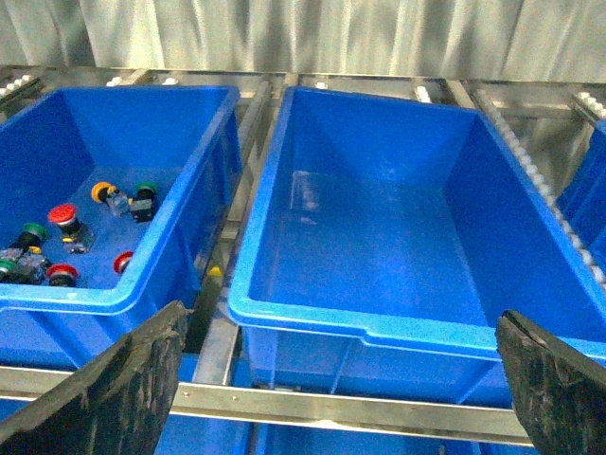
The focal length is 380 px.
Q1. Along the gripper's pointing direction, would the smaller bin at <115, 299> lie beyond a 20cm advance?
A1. no

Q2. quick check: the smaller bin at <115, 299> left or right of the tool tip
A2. Looks like left.

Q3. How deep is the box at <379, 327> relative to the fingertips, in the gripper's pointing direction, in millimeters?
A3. 145mm in the pointing direction.

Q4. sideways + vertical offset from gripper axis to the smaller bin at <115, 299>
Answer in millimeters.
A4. Go 162mm to the left and 131mm down.

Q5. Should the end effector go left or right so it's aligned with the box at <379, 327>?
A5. Should be right.

